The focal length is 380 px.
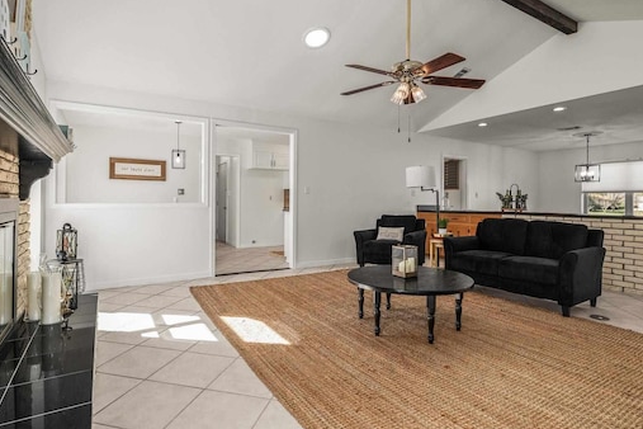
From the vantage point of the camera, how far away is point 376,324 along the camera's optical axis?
115 inches

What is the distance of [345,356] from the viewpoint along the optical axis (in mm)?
2565

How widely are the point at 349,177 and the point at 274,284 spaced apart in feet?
7.98

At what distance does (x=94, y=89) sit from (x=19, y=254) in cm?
254

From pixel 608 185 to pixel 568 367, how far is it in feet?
25.9

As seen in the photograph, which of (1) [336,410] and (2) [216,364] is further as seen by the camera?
(2) [216,364]

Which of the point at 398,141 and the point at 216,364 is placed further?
the point at 398,141

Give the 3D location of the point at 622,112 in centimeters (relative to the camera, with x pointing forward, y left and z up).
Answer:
(541, -425, 145)

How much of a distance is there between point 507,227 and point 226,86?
375 centimetres

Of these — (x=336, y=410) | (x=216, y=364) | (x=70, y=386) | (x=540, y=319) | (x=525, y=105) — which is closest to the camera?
(x=70, y=386)

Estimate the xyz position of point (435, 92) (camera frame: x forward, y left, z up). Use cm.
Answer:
(580, -174, 187)

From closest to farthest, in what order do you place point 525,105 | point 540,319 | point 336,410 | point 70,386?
point 70,386, point 336,410, point 540,319, point 525,105

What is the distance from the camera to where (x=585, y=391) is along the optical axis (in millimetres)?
2114

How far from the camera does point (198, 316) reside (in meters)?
3.42

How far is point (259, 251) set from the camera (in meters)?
7.45

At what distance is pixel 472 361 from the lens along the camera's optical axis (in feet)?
8.18

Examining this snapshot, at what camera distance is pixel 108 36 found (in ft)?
11.7

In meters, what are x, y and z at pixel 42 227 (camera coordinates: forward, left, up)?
(4.03, 2.94, -0.14)

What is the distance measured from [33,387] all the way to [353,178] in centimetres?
520

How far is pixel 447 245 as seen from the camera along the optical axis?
448 centimetres

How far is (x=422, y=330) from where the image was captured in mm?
3027

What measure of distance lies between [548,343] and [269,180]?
20.6 ft

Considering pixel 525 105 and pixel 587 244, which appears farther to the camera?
pixel 525 105
